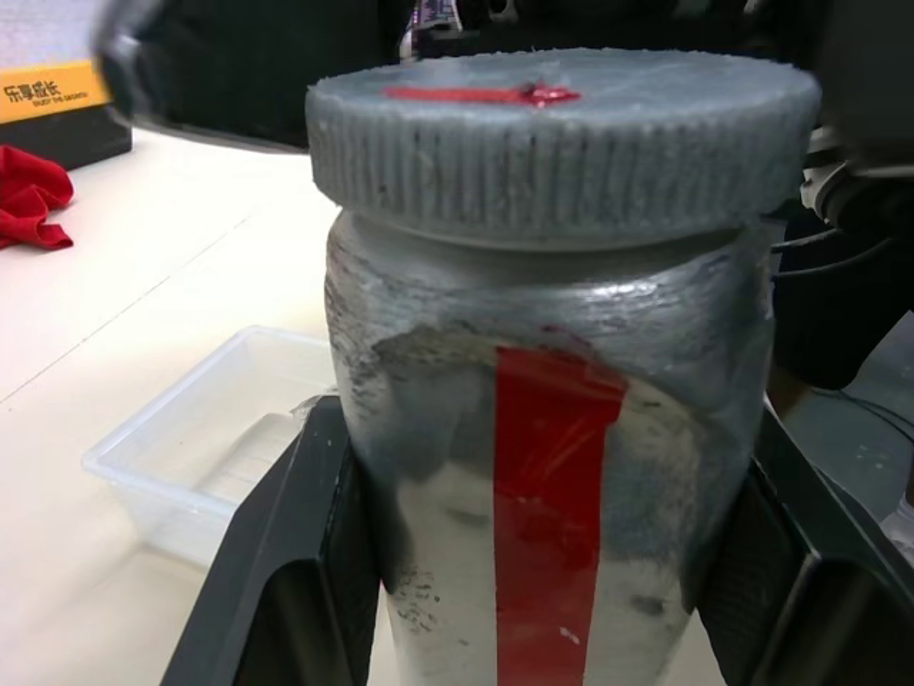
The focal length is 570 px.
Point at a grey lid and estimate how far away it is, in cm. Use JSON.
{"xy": [677, 143], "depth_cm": 4.8}
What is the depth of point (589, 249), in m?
0.051
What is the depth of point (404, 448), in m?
0.062
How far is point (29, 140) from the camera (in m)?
0.558
